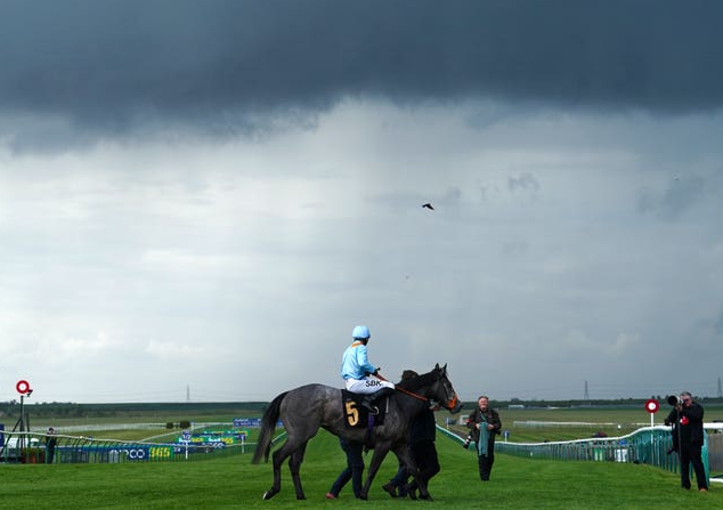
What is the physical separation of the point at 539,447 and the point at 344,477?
4236cm

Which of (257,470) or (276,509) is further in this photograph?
(257,470)

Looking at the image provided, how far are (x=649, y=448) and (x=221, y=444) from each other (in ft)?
125

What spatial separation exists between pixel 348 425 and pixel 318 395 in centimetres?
64

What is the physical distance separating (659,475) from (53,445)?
2281 centimetres

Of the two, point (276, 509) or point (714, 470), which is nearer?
point (276, 509)

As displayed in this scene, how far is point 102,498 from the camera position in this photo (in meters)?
19.5

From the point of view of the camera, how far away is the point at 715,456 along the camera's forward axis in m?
26.9

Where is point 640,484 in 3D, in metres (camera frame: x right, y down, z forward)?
(5.52, 4.54, 23.75)

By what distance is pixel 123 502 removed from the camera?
60.8 feet

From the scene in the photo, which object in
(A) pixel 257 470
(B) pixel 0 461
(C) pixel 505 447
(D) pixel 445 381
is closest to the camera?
(D) pixel 445 381

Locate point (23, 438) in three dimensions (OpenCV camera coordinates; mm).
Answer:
(-12759, 6932, 45246)

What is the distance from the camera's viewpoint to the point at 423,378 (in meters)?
19.2

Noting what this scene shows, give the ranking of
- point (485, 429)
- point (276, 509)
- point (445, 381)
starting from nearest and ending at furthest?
point (276, 509) < point (445, 381) < point (485, 429)

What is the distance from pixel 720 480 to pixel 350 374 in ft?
31.5

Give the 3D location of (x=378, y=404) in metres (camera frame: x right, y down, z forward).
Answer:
(0.25, 2.29, 18.40)

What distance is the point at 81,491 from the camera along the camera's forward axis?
2114cm

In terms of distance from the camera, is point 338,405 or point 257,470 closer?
point 338,405

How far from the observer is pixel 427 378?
1923 centimetres

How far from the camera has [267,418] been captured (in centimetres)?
1830

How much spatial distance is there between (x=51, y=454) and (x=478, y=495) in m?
25.0

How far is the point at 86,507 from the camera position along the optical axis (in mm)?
17748

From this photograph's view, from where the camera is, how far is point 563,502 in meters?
18.3
